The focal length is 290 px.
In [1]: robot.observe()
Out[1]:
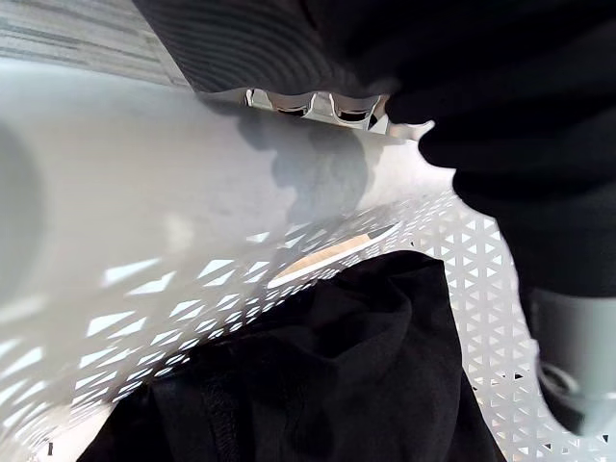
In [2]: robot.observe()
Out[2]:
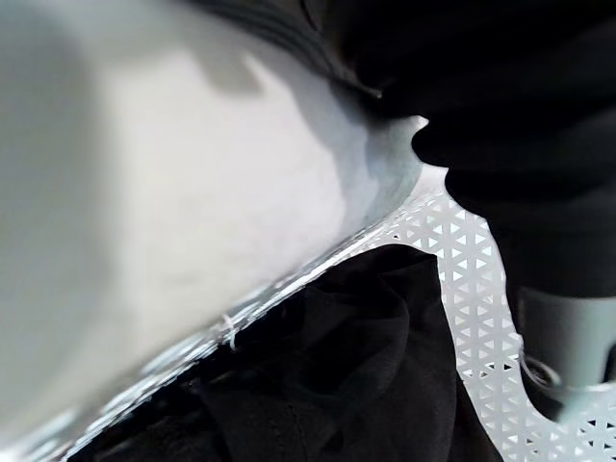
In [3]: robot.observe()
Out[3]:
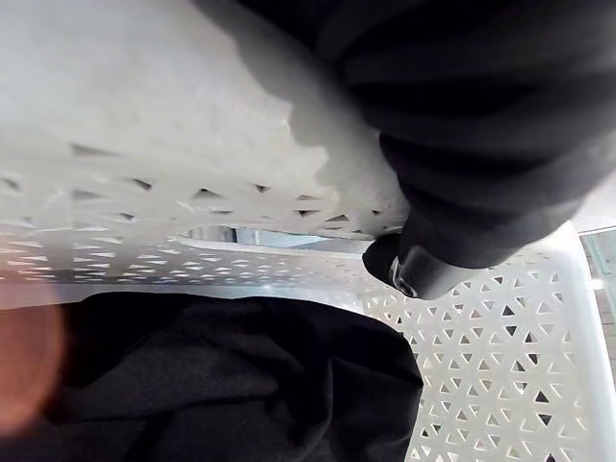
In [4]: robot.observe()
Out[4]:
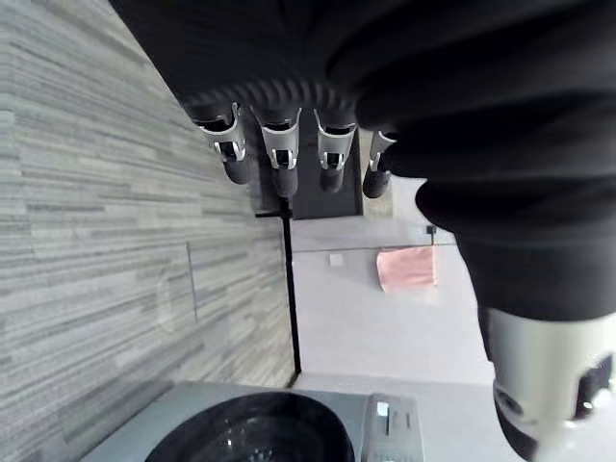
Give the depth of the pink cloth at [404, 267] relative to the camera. 178.2 centimeters.
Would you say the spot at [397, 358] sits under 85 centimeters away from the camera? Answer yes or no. No.
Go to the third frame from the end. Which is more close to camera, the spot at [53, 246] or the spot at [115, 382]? The spot at [53, 246].
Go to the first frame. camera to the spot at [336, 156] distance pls 6.9 centimeters.
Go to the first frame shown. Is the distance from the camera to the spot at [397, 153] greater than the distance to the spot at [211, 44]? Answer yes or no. Yes.
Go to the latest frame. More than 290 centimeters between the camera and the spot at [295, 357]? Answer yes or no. No.
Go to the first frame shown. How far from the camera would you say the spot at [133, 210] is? 4.4 centimeters.
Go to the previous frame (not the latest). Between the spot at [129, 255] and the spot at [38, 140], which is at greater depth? The spot at [129, 255].
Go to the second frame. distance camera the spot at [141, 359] 6.2 centimeters.
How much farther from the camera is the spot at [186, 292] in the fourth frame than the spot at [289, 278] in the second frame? 89.1 centimeters.
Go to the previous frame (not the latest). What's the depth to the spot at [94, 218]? 6.7 centimeters.
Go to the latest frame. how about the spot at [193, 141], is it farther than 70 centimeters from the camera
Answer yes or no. Yes.
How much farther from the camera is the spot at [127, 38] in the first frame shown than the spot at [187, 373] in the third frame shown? 74.1 centimeters.
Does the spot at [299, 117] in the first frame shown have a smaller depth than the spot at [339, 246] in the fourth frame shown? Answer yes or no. Yes.
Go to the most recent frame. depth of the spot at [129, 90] 79.9 centimeters.
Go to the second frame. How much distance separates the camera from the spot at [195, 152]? 5.1 centimeters.
